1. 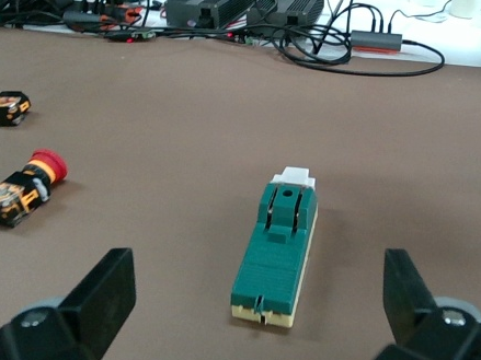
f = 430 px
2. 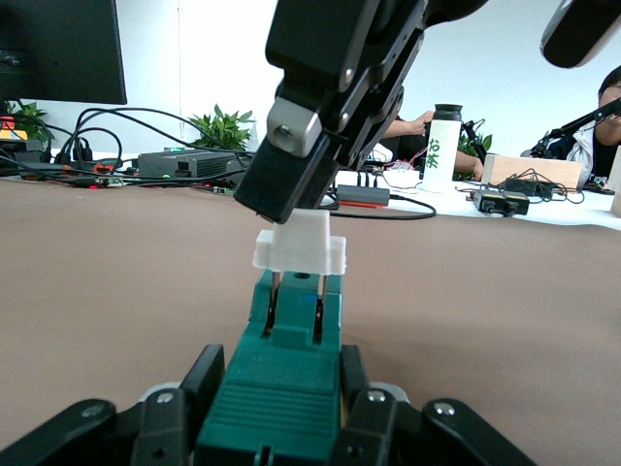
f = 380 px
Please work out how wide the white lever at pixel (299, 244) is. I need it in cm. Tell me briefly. Something like 3.0 centimetres.
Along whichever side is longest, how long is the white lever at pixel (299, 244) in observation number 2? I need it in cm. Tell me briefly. Around 4.2 centimetres, longest side.
